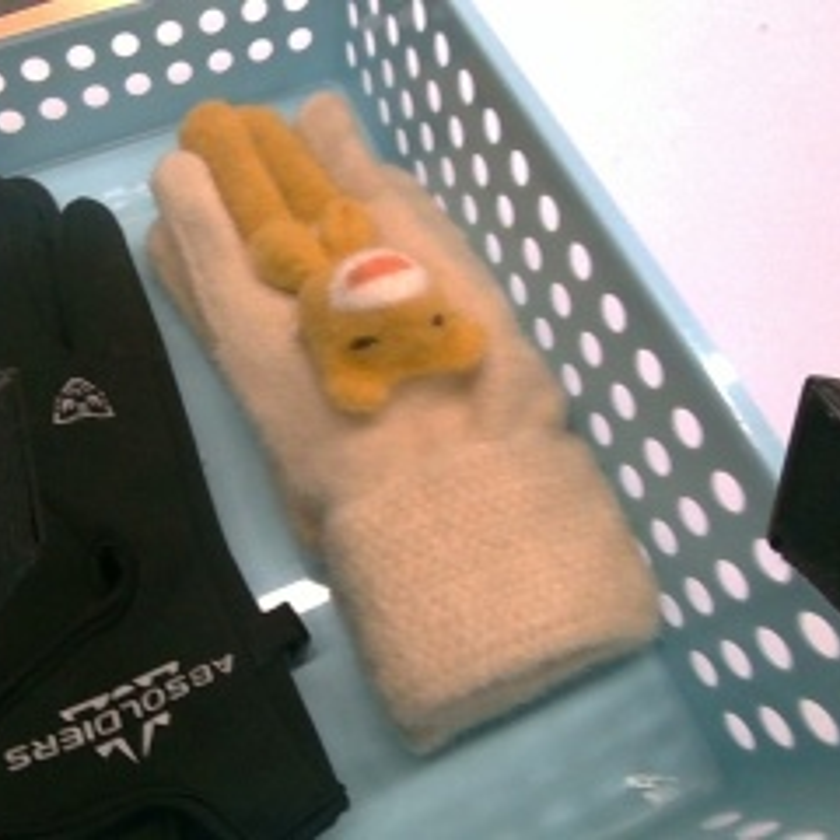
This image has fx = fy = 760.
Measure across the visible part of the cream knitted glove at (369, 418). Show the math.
Physical size ≈ 6.9 cm
Edge pixels: (277, 468), (518, 340)
Size in the image = sqrt((518 - 277)^2 + (468 - 340)^2) = 273 px
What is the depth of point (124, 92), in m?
0.261
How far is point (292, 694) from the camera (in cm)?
18.2
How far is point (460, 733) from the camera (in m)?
0.192
